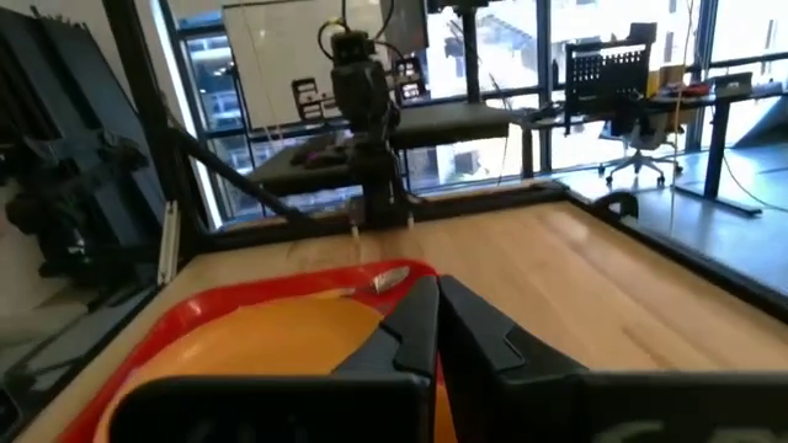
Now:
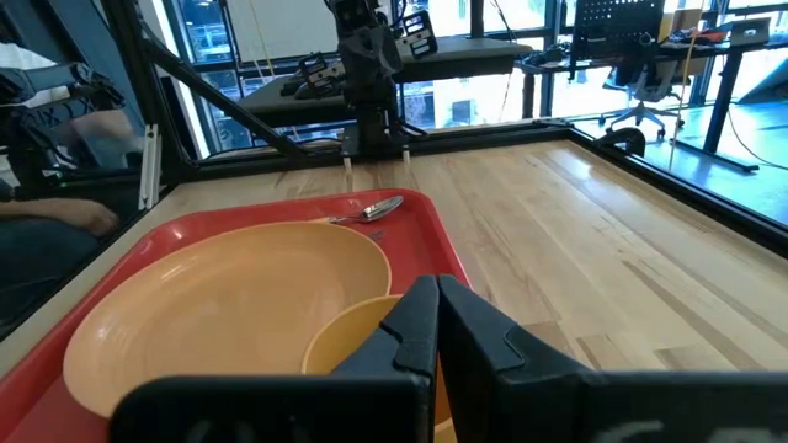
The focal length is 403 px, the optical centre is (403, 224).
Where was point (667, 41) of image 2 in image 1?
[656, 95]
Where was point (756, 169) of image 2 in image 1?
[759, 212]
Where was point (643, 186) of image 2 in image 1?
[640, 249]
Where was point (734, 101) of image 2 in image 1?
[729, 146]
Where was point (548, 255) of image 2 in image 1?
[550, 324]
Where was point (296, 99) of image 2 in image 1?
[305, 168]
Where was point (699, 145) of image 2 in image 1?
[700, 191]
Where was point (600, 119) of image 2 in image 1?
[599, 169]
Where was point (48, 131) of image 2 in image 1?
[73, 206]
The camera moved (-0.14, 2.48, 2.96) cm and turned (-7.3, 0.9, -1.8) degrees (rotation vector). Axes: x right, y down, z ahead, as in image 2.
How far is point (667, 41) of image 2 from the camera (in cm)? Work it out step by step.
Same point in image 1: (656, 95)
Lens distortion: small
Without the rotation = (656, 95) rotated by (7.3, -0.9, 1.8) degrees = (664, 46)
Shift in y = 46 − 41 = 5 px, too small to triangulate
Depth by eye ≈ 258.7 cm
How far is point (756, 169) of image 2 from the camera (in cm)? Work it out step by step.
Same point in image 1: (759, 212)
Lens distortion: small
Without the rotation = (759, 212) rotated by (7.3, -0.9, 1.8) degrees = (752, 172)
Shift in x = 752 − 756 = -4 px, too small to triangulate
Depth by eye ≈ 284.7 cm
